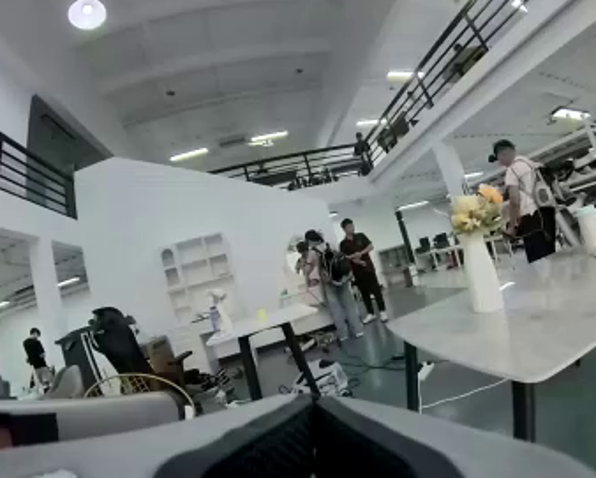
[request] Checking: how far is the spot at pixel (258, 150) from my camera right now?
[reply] 8.49 m, roughly.
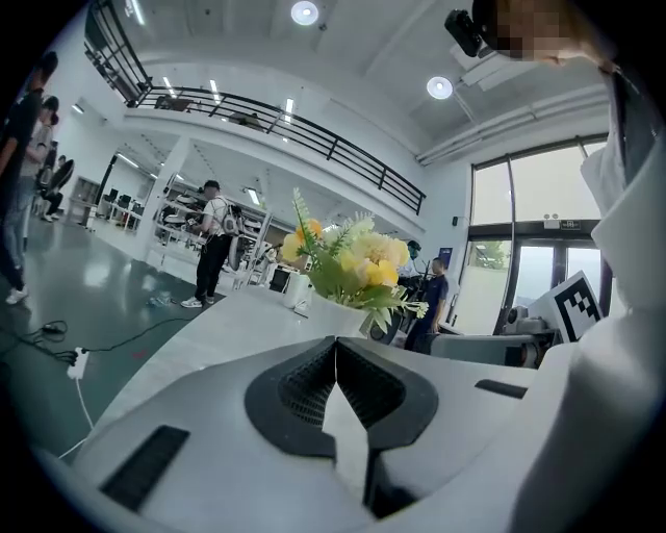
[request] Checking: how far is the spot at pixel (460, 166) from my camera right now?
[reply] 2.86 m, roughly.
